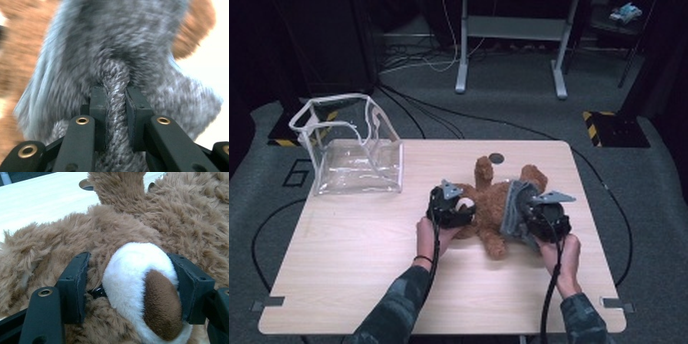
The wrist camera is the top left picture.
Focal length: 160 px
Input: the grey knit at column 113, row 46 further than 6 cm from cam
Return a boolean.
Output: True
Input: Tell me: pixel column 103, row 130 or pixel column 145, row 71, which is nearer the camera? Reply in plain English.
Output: Pretty sure it's pixel column 103, row 130.
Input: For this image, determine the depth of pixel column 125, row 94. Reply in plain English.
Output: 9.3 cm or so.
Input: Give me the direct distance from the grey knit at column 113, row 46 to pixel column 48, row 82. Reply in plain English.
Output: ~4.5 cm
